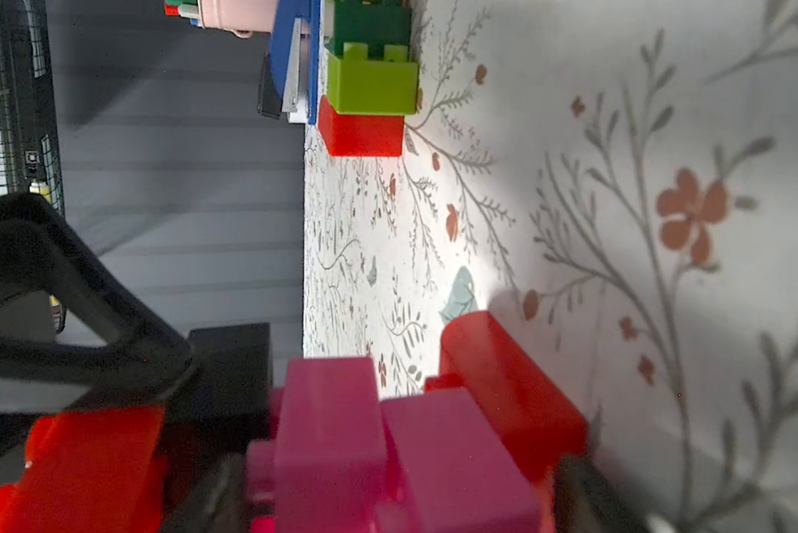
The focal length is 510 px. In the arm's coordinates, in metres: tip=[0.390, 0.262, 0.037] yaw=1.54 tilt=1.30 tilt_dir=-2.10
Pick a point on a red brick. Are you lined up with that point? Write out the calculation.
Red brick: at (512, 401)
Where the gripper would land, going straight down: (414, 486)
Offset right in the image ~ -0.003 m
Offset up in the image ~ 0.011 m
Image right, in the arm's axes = (cos(yaw), sin(yaw)) = (cos(1.54), sin(1.54)) = (0.031, 1.000)
Image up, in the arm's axes = (-sin(yaw), cos(yaw)) = (-1.000, 0.031)
Move = offset right * image right + offset up * image up = -0.003 * (0.031, 1.000) + 0.011 * (-1.000, 0.031) = (-0.011, -0.003) m
New position = tip + move = (0.390, 0.262) + (-0.011, -0.003) = (0.379, 0.259) m
Distance to move = sqrt((-0.011)**2 + (-0.003)**2) = 0.011 m
Lined up (within 0.02 m)? 0.011 < 0.02, so yes
